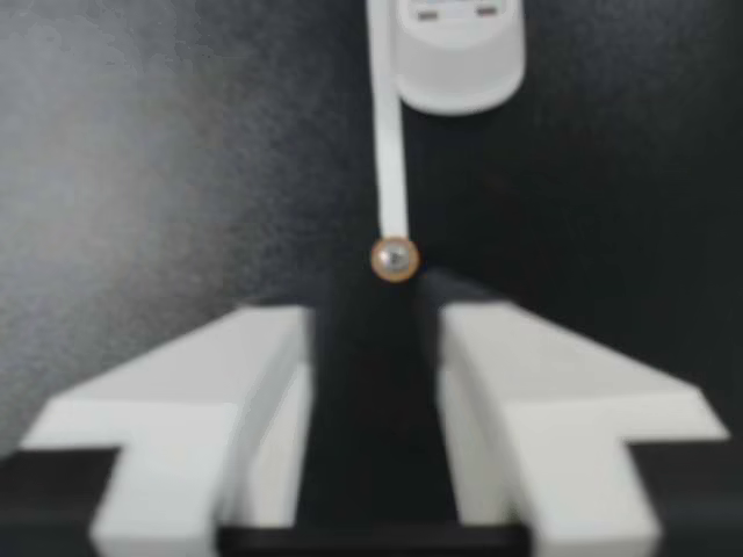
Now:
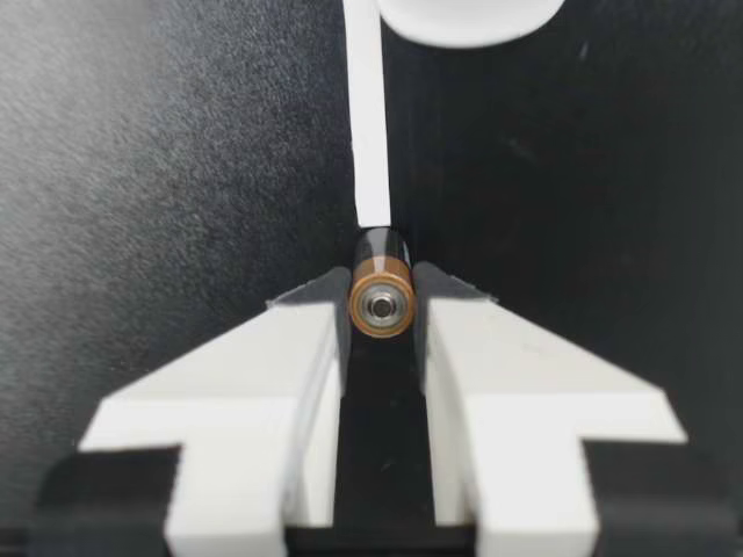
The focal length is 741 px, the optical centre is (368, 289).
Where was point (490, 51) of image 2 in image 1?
[473, 120]
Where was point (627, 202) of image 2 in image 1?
[575, 223]
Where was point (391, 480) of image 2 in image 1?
[407, 444]
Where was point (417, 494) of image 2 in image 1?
[427, 456]
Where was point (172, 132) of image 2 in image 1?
[254, 175]
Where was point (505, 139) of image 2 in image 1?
[486, 179]
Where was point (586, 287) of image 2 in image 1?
[550, 286]
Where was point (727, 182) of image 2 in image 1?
[646, 209]
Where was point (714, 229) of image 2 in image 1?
[640, 242]
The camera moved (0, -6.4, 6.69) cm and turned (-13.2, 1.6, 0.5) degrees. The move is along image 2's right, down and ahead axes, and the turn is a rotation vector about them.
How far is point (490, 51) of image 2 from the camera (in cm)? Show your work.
In image 1: (473, 120)
Lens distortion: small
Corrected for the turn = (473, 120) rotated by (13.2, -1.6, -0.5) degrees = (458, -73)
Parallax in y = -73 - 51 = -124 px
Pixels from centre = -73 - 289 = -362 px
Depth = (focal length · move down - pixels from centre · move ahead) / parallax = (741 · (-6.4) - (-362) · 6.69) / (-124) = (-4742.4 - (-2421.78)) / (-124) = -2320.62 / (-124) = 18.7 cm
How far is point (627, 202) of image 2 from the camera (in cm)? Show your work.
In image 1: (575, 223)
Lens distortion: small
Corrected for the turn = (575, 223) rotated by (13.2, -1.6, -0.5) degrees = (561, 43)
Parallax in y = 43 - 202 = -159 px
Pixels from centre = 43 - 289 = -246 px
Depth = (focal length · move down - pixels from centre · move ahead) / parallax = (741 · (-6.4) - (-246) · 6.69) / (-159) = (-4742.4 - (-1645.74)) / (-159) = -3096.66 / (-159) = 19.5 cm
